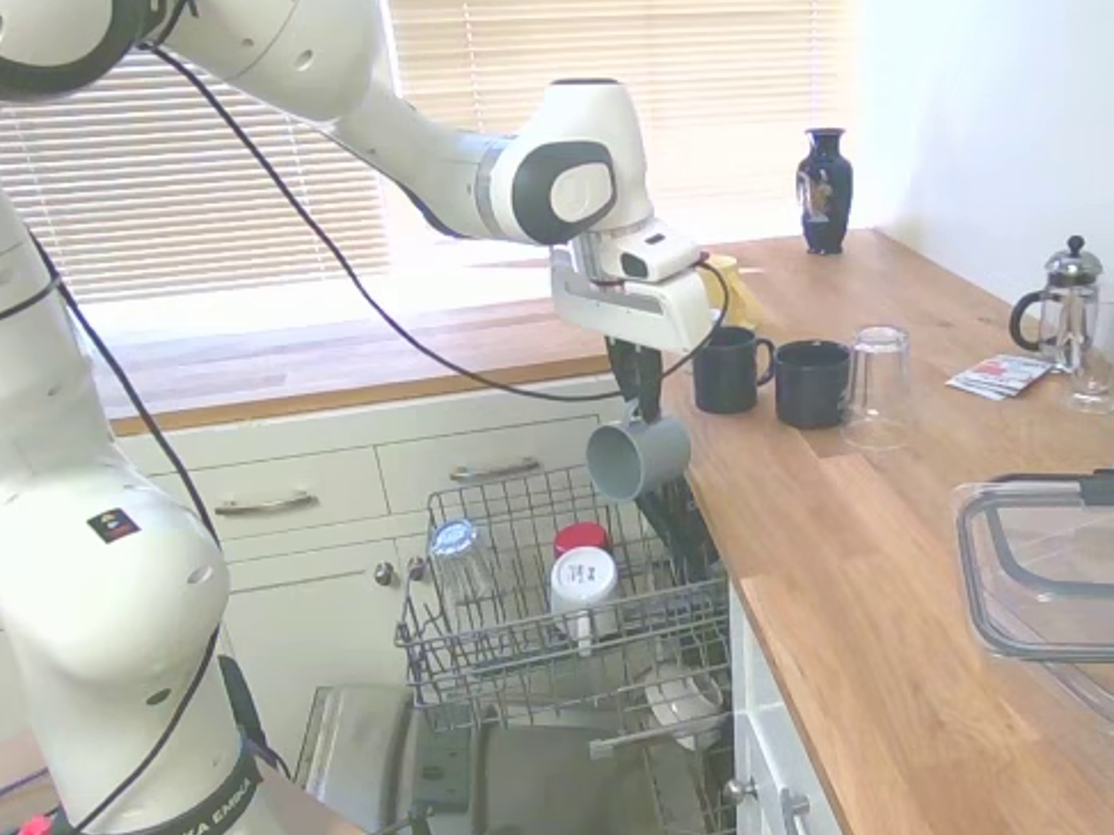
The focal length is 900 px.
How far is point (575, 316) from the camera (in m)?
0.950
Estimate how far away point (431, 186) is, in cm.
79.9
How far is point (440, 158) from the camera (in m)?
0.796
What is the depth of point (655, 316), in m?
0.861
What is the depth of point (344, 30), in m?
0.580
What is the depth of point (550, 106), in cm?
78.1
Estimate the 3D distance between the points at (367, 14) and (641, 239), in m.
0.319
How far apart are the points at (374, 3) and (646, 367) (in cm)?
42.9
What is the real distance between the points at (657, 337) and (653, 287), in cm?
5.9
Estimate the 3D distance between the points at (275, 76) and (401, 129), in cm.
18.7
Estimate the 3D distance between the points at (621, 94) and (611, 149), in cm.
5.1
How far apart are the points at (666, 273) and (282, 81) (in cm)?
35.6
